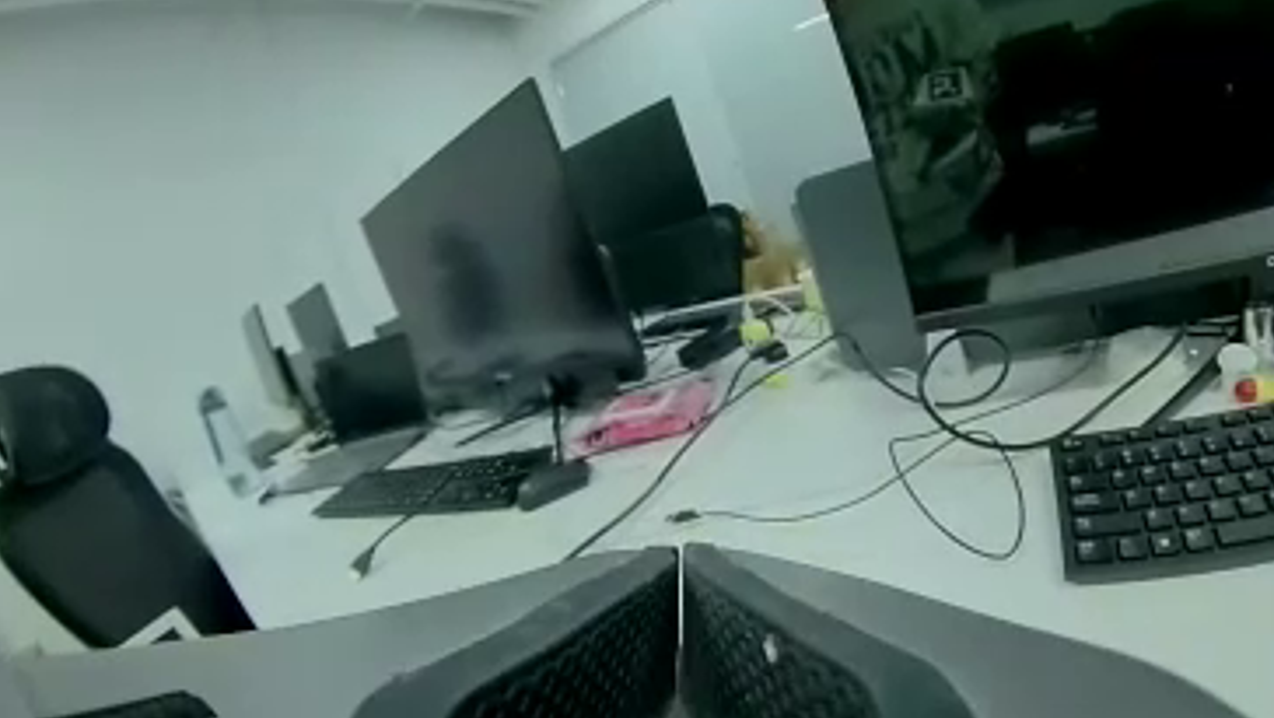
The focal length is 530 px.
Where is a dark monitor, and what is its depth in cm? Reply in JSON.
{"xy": [488, 257], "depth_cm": 72.5}
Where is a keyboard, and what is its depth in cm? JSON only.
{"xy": [488, 481], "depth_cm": 63.8}
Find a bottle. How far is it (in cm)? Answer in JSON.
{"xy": [222, 432], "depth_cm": 93.5}
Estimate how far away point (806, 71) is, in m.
2.738
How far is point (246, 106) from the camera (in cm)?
226.4
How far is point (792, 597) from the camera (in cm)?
8.4
